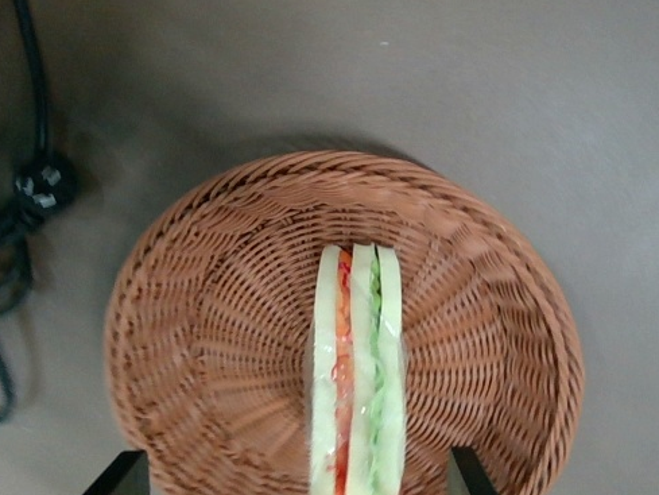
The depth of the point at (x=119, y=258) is 0.374 meters.
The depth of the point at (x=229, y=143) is 0.339 meters.
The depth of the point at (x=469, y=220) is 0.272 meters.
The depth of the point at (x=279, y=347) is 0.358 meters.
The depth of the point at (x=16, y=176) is 0.339 meters.
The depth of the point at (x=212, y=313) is 0.360 meters.
